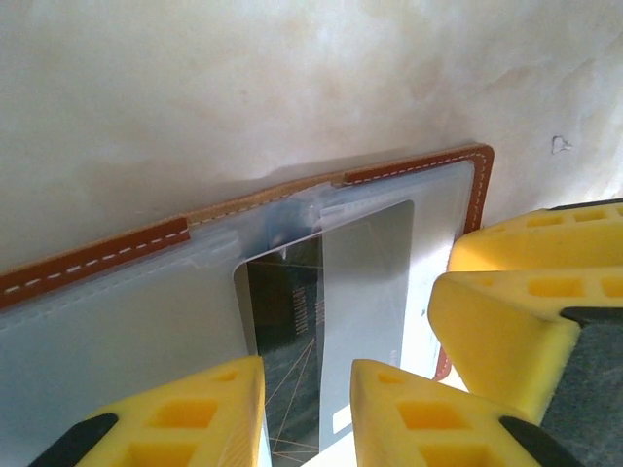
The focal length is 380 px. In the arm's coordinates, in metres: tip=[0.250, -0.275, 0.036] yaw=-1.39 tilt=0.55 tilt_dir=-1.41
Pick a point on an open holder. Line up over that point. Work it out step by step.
Open holder: at (97, 258)
Where the gripper would land: (278, 338)
Gap right in the image ≈ -0.038 m
Gap up in the image ≈ 0.033 m
Image right, in the arm's axes = (cos(yaw), sin(yaw)) = (cos(-1.39), sin(-1.39)) = (0.180, -0.984)
Image up, in the arm's axes = (-sin(yaw), cos(yaw)) = (0.984, 0.180)
Move = gap right × image right + gap up × image up = -0.038 × (0.180, -0.984) + 0.033 × (0.984, 0.180) = (0.026, 0.043) m
Goal = tip + move = (0.250, -0.275) + (0.026, 0.043) = (0.276, -0.232) m
Length of the move = √(0.026² + 0.043²) = 0.050 m
Already lined up (within 0.02 m)? 0.050 ≥ 0.02, so no
